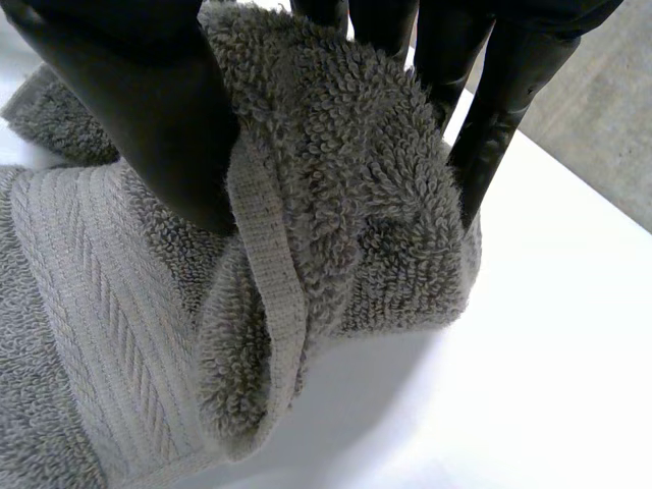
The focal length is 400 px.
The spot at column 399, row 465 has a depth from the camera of 18.5cm.
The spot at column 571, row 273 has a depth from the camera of 39.1cm.
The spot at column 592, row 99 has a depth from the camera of 57.9cm.
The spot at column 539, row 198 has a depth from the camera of 49.9cm.
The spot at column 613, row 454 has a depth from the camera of 23.7cm.
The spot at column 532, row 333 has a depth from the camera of 29.6cm.
